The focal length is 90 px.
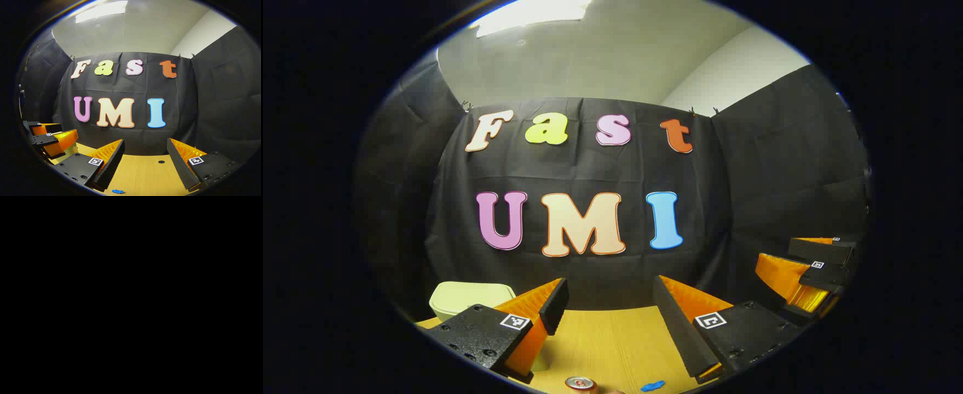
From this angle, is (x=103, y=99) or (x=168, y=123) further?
(x=103, y=99)

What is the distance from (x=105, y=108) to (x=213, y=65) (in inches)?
50.89

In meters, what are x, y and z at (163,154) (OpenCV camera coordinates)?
(0.311, 0.683, 0.684)

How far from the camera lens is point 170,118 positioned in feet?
2.53

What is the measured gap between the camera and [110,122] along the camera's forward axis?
2.694 feet

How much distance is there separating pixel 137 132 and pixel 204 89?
88.5cm

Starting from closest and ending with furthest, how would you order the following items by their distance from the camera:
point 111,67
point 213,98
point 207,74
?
point 213,98 < point 207,74 < point 111,67

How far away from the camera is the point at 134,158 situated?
66.9 centimetres

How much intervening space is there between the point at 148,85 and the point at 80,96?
839mm

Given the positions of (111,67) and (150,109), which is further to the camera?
(111,67)

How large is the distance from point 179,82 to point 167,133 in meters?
0.66

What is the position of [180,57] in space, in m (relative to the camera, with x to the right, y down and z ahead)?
(0.730, -0.723, 1.036)

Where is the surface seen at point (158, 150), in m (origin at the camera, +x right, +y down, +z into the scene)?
(0.259, 0.607, 0.705)

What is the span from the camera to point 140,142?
2.462 feet

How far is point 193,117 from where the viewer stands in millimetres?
740

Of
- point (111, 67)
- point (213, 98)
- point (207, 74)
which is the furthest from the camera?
point (111, 67)

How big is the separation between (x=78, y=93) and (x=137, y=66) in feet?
2.76

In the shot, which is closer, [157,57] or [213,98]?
[213,98]

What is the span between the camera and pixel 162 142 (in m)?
0.71

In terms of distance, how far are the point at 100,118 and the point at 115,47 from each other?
259.6 centimetres

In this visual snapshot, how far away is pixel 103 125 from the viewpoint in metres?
0.82

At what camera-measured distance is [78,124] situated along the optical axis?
2.843 feet

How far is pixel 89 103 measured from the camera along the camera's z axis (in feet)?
2.98
